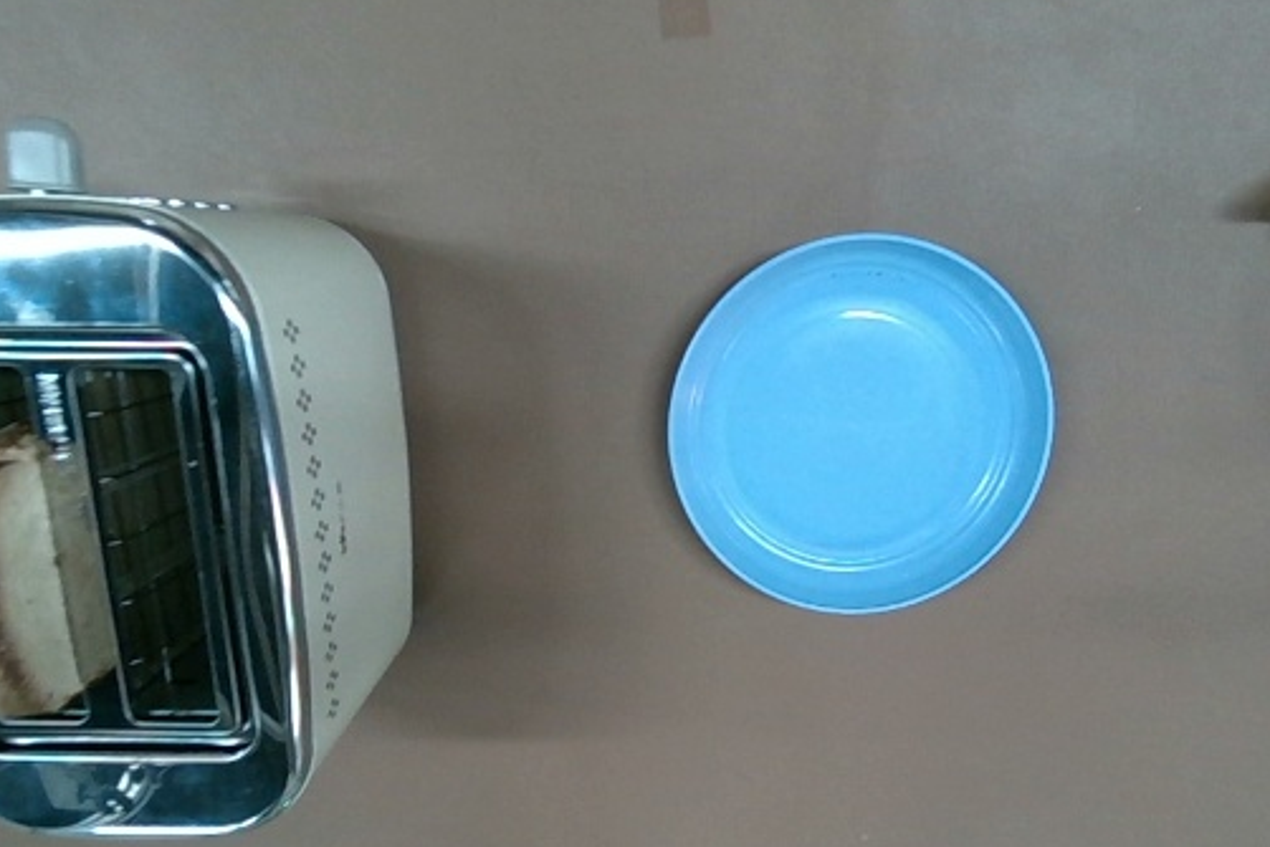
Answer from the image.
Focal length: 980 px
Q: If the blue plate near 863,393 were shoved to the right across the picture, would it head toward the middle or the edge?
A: the edge
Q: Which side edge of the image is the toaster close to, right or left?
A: left
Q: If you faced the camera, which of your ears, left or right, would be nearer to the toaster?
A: right
